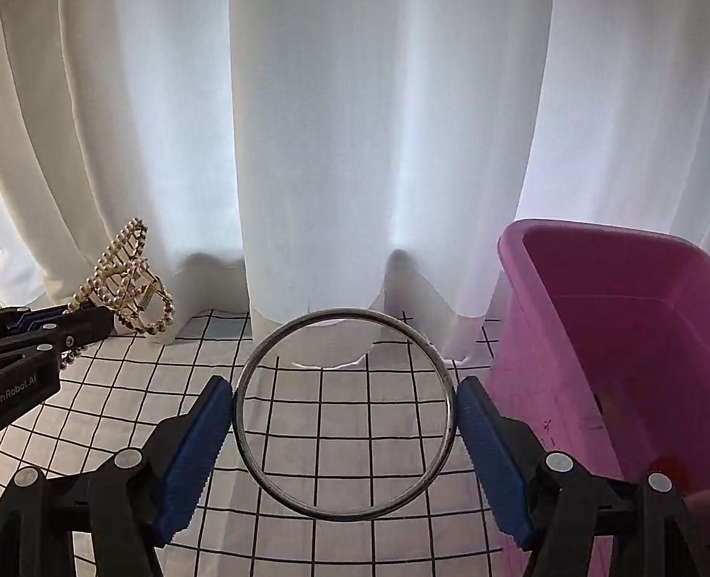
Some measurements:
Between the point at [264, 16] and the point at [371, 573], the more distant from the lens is the point at [371, 573].
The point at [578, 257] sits 27.2 centimeters from the camera.
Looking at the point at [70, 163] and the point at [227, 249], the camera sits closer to the point at [70, 163].
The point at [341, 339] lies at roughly 35.1 centimeters from the camera.
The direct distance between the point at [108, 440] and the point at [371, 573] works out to 26.5 centimeters.
